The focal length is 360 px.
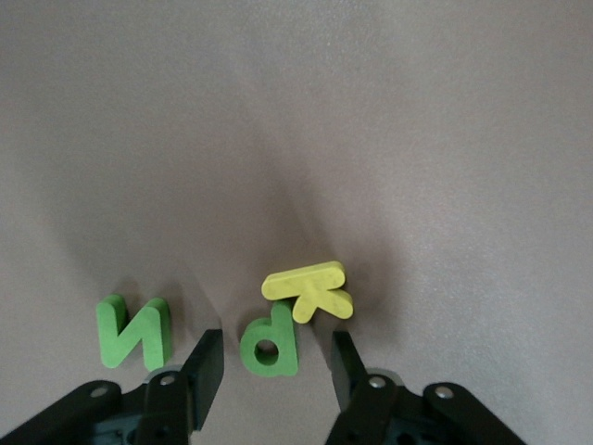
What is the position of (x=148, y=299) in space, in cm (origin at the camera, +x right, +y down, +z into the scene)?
(-6.6, 3.2, 15.6)

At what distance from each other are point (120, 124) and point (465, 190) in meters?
0.135

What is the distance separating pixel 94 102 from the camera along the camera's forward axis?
0.458 ft

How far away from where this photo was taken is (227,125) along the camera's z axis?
13.6cm

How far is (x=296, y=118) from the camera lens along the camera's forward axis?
13.3cm

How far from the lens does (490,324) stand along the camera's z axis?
0.466 feet

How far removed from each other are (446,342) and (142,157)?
0.143 metres

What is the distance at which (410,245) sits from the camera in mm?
139

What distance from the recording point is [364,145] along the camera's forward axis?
0.133m

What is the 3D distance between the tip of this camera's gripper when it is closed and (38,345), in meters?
0.112

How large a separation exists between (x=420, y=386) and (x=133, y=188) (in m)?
0.145

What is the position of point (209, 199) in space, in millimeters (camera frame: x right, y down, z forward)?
(-36, -11, 143)

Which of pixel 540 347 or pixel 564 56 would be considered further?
pixel 540 347

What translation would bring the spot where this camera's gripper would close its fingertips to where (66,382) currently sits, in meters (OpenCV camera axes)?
(-0.101, 0.012, 0.006)

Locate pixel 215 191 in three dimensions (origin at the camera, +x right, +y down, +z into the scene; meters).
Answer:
(-0.033, -0.014, 0.142)

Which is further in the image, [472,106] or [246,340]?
[246,340]

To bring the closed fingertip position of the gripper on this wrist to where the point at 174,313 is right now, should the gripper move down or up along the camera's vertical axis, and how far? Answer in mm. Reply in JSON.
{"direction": "up", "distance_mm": 24}

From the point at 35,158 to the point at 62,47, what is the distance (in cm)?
4.5

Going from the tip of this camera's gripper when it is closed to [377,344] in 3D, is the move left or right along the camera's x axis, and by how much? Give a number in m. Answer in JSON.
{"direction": "right", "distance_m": 0.043}

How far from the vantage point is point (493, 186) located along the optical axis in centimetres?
13.1

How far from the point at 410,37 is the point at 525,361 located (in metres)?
0.132

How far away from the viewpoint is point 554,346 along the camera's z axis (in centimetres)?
14.1

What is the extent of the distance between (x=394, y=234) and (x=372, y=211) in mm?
12

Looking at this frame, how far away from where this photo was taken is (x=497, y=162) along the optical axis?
0.129 meters
